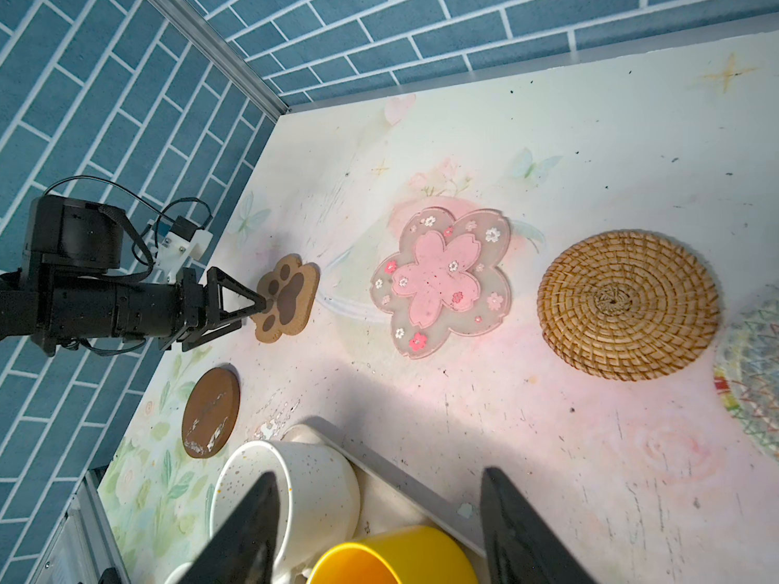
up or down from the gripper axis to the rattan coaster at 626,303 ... Down.
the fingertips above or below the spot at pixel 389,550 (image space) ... Above.
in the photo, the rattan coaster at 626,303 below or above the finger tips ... Above.
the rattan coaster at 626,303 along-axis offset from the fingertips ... 0.162 metres.
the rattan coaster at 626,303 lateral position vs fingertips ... Right by 0.185 metres.
